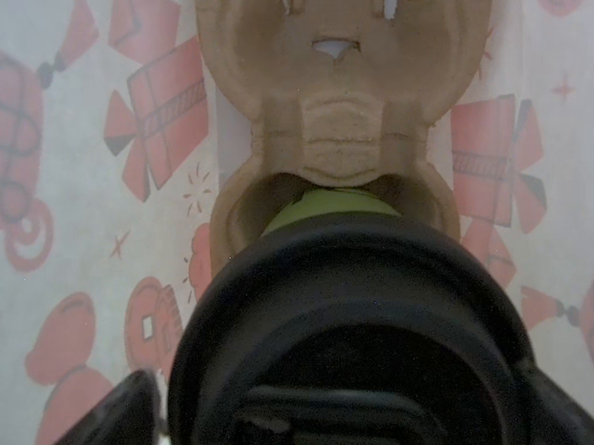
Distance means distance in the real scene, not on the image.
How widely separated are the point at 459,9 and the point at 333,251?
0.086 meters

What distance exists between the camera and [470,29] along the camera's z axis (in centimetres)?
12.0

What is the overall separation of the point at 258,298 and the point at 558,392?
63 mm

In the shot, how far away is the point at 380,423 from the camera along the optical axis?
8.3cm

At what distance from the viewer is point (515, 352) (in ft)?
0.301

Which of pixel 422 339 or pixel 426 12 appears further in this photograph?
pixel 426 12

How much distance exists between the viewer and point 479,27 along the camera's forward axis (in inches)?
4.69

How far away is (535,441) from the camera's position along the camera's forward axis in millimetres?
86

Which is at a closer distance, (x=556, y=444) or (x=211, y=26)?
(x=556, y=444)

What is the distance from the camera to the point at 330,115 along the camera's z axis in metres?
0.125

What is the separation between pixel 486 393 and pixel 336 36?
114mm

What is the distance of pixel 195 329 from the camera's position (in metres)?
0.090

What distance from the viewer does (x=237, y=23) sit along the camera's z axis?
0.380 feet

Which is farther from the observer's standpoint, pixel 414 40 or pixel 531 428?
pixel 414 40

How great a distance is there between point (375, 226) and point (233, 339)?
36 millimetres

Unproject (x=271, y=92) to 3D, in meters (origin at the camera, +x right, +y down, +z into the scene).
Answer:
(-0.008, -0.040, 0.126)

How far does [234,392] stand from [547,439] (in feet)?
0.204

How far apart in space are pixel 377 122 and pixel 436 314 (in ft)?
0.225

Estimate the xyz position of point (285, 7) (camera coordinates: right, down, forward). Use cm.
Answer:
(-0.4, -7.3, 13.5)

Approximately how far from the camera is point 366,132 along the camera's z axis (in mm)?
126

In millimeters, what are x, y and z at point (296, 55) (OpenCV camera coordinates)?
(0, -56, 134)
